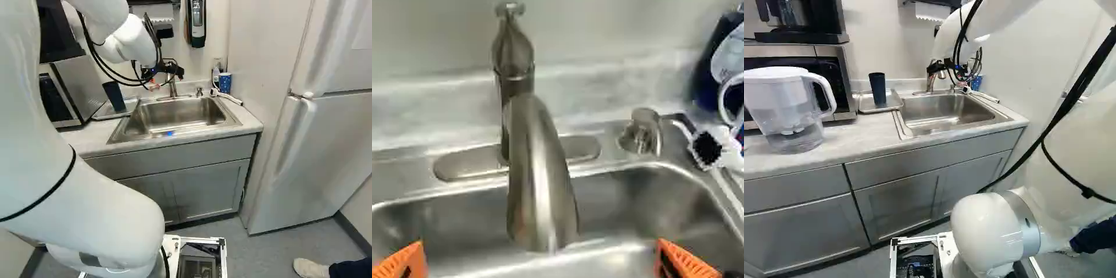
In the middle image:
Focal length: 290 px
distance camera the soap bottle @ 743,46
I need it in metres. 0.455 metres
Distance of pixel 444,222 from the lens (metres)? 0.447 metres
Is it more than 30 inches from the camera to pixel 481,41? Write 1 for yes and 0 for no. 0
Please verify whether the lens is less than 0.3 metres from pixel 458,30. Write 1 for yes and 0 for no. 0
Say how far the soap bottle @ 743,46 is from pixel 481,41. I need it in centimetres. 37.2 centimetres
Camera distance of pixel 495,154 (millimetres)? 454 millimetres
